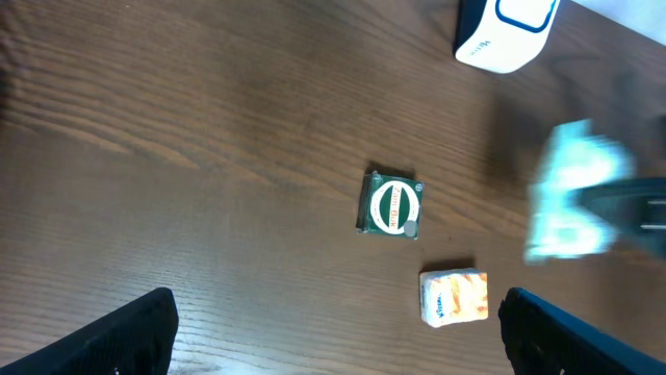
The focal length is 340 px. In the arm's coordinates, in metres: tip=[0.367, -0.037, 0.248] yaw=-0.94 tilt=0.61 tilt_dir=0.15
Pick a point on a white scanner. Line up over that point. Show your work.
White scanner: at (503, 25)
Spot straight below the gripper: (255, 241)
Error right in the picture ~ 0.248 m
Error up in the picture ~ 0.233 m
Picture right, in the arm's axes = (cos(yaw), sin(yaw)) = (cos(-0.94), sin(-0.94)) = (0.590, -0.808)
Picture up, in the arm's axes = (-sin(yaw), cos(yaw)) = (0.808, 0.590)
Move = error right * picture right + error up * picture up = 0.248 * (0.590, -0.808) + 0.233 * (0.808, 0.590) = (0.335, -0.063) m
New position = tip + move = (0.367, -0.037) + (0.335, -0.063) = (0.702, -0.100) m
Distance to move = sqrt(0.335**2 + (-0.063)**2) = 0.341 m
Already lined up (within 0.02 m)? 0.341 >= 0.02, so no
